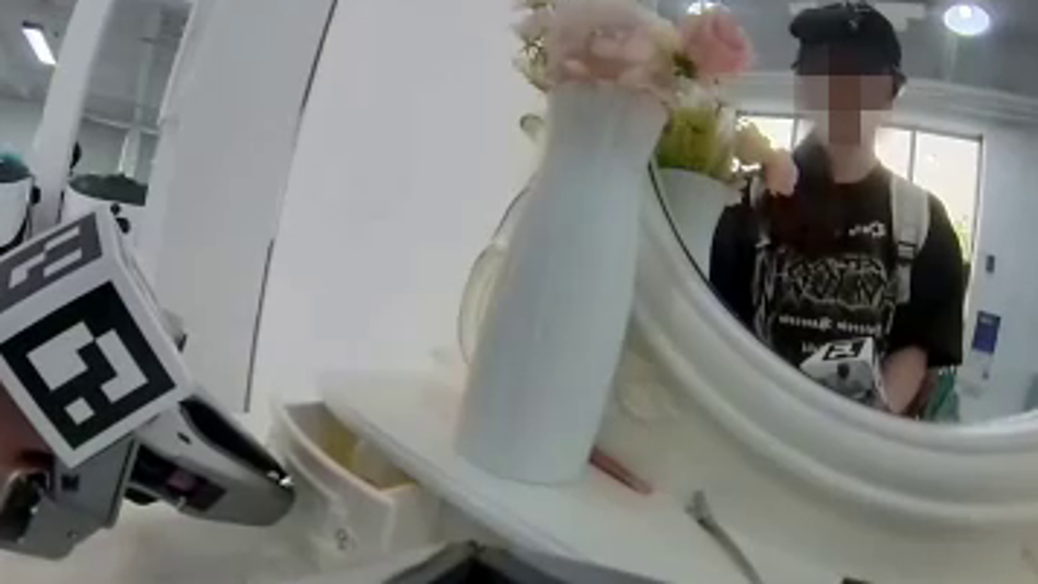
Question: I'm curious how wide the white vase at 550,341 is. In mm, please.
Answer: 74 mm wide.

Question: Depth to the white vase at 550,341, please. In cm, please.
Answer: About 23.6 cm from the camera.

